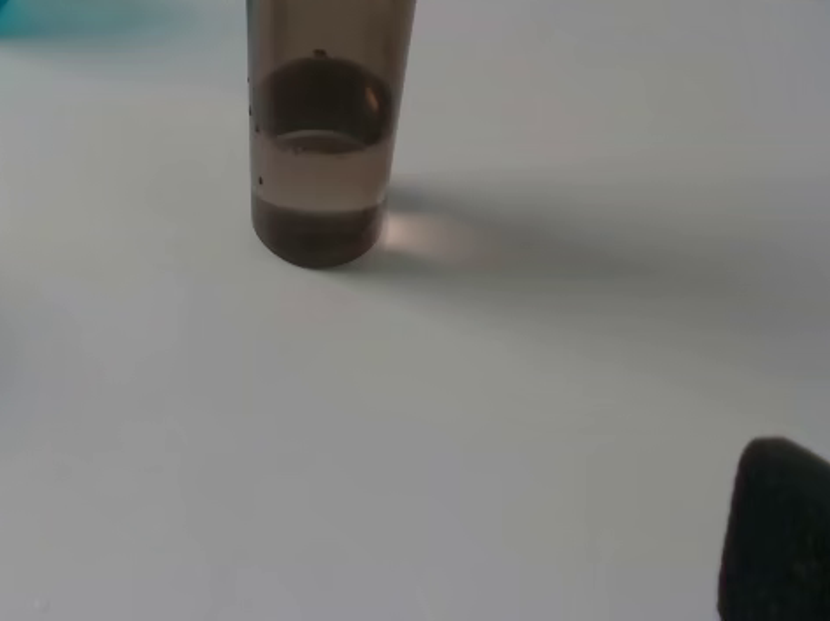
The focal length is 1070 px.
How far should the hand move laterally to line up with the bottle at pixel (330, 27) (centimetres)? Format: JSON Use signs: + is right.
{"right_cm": 2.3}
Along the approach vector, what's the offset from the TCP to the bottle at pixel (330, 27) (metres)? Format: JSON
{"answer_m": 0.267}
